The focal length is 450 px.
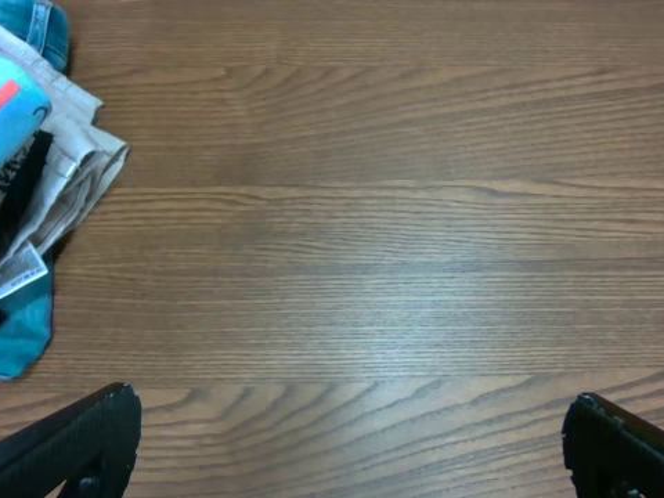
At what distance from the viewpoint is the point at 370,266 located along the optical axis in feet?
1.170

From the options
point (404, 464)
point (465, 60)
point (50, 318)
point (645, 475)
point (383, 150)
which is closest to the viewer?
point (645, 475)

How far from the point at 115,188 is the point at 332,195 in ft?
0.588

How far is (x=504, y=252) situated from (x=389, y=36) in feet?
0.772

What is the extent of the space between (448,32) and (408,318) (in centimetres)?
28.5

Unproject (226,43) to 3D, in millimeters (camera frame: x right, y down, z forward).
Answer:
(-99, -193, 427)

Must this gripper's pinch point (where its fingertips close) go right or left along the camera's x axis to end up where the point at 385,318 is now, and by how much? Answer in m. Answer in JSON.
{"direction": "right", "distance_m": 0.037}

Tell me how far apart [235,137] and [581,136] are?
31.0 centimetres

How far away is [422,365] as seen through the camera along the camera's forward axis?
1.086 feet

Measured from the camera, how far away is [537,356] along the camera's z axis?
1.091 feet

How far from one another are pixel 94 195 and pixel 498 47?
0.389 m

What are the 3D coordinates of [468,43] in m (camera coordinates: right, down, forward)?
(0.132, -0.199, 0.428)

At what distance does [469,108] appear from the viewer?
40.4 centimetres

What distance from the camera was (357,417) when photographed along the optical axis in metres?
0.320

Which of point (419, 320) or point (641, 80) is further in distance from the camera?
point (641, 80)

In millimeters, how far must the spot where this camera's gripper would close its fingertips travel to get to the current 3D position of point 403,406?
245

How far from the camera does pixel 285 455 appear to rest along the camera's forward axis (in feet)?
1.027

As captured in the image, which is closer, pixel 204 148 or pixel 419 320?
pixel 419 320

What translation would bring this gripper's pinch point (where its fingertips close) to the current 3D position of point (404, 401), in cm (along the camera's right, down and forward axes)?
(4.9, 7.7, 22.8)

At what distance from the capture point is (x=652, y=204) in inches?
14.67

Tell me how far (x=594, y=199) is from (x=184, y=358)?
1.174ft

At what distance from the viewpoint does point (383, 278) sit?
1.158ft

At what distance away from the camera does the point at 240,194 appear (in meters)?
0.377

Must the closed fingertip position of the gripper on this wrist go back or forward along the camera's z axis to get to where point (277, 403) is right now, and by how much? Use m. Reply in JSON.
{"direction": "forward", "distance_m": 0.229}

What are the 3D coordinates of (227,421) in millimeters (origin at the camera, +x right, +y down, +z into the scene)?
(-73, 122, 320)

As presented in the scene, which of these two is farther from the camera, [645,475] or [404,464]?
[404,464]

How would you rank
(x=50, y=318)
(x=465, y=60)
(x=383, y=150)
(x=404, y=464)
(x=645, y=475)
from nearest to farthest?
(x=645, y=475), (x=404, y=464), (x=50, y=318), (x=383, y=150), (x=465, y=60)
